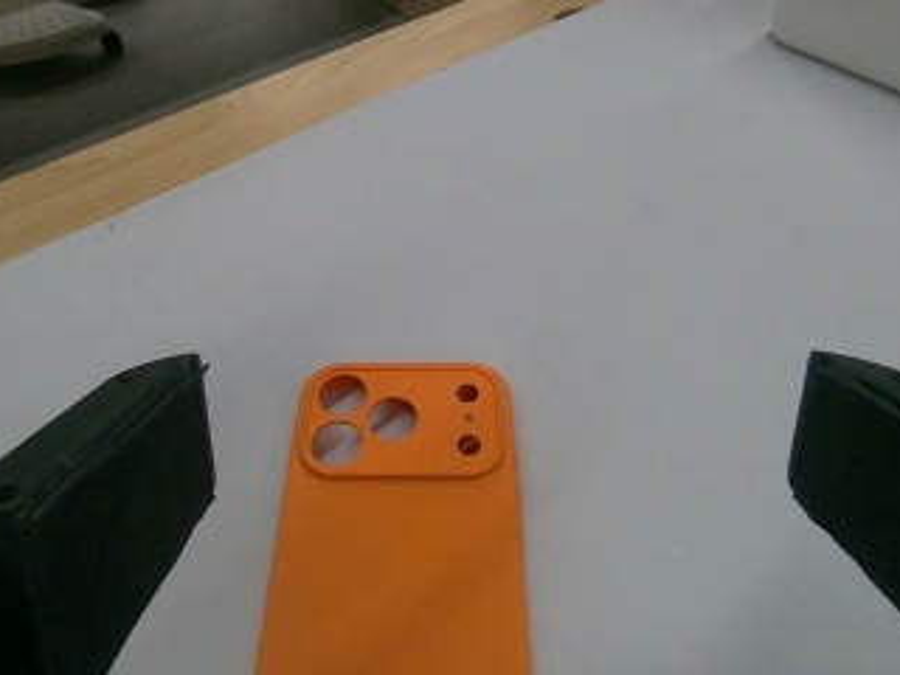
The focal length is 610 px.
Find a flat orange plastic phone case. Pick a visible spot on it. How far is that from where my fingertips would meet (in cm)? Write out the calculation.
Where the fingertips would meet: at (488, 378), depth ≈ 11.4 cm
Flat orange plastic phone case: at (403, 535), depth ≈ 18.7 cm
Ahead = object depth - fingertip depth = 18.7 - 11.4 = 7.3 cm
Right of the fingertips ≈ -2.0 cm
Down from the fingertips ≈ 5.3 cm
Straight-line distance = sqrt(ahead^2 + right^2 + down^2) = sqrt(7.3^2 + (-2.0)^2 + 5.3^2) = 9.2 cm
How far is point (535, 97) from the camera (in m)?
0.351
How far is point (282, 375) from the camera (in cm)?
23.8
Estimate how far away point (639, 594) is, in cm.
18.6
